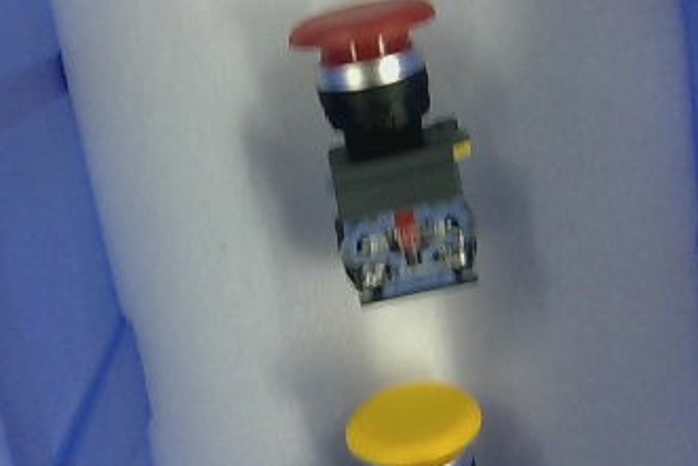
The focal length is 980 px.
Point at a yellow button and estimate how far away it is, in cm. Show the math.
Location: (414, 426)
Edge pixels: (349, 426), (479, 426)
Size in pixels = 479 - 349 = 130 px
Actual size ~ 3.7 cm
Depth = focal length * actual size / size in pixels = 980 * 3.7 / 130 = 27.9 cm
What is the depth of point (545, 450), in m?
0.302
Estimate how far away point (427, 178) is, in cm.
25.3
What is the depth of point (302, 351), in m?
0.297
